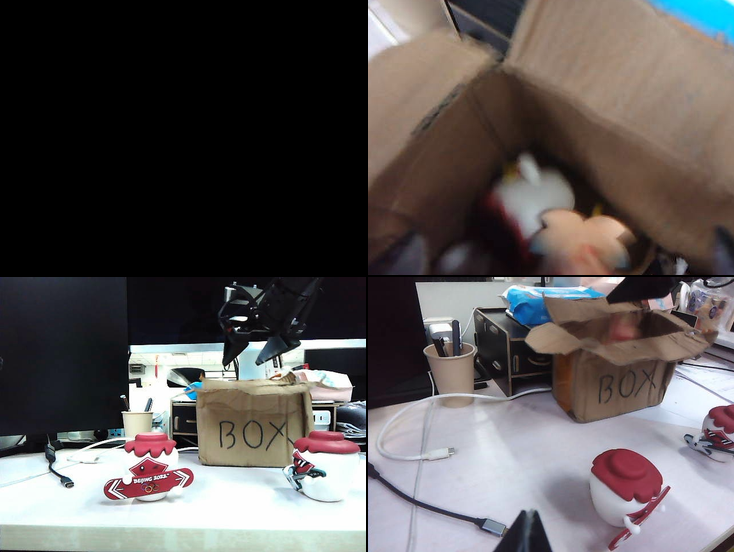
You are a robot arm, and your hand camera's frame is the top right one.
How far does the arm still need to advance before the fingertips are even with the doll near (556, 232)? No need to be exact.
8 centimetres more.

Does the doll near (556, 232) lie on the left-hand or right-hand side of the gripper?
Left for the doll near (556, 232).

